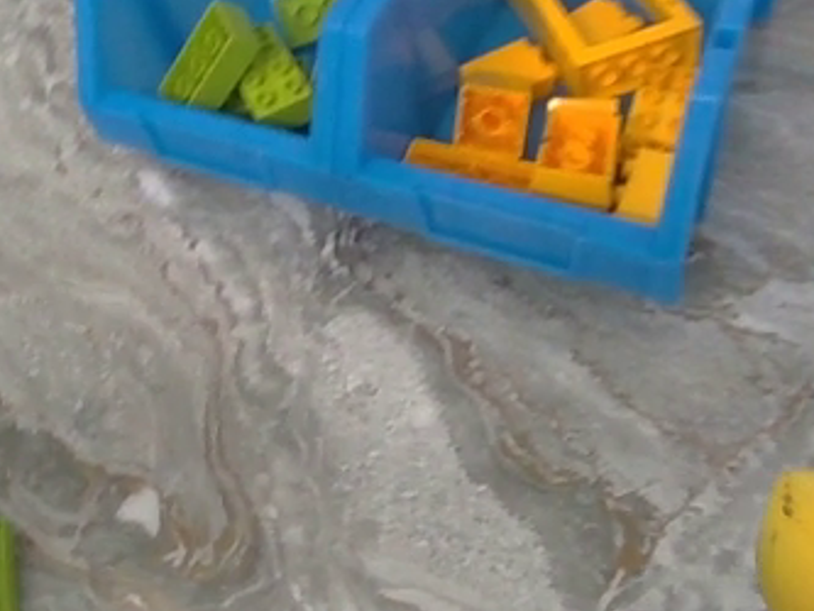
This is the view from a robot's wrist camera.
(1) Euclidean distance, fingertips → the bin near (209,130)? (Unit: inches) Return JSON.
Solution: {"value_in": 15.0}
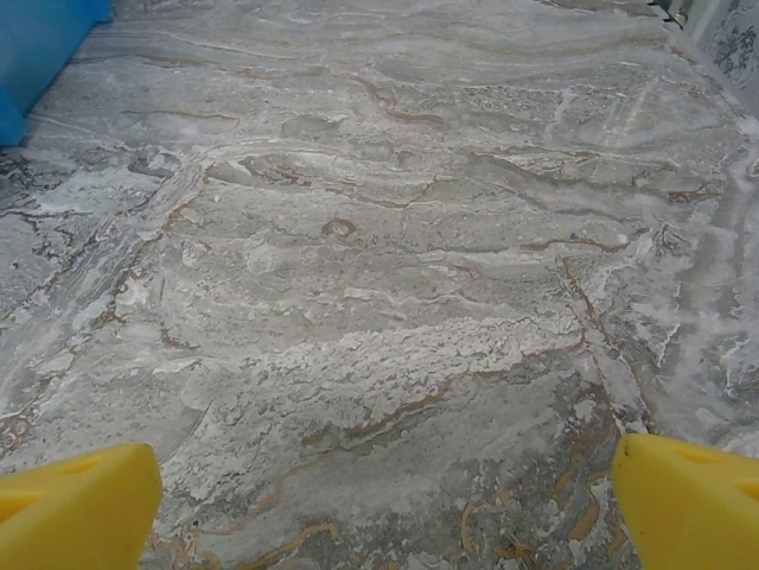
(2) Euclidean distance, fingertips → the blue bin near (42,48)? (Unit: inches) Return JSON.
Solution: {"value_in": 12.2}
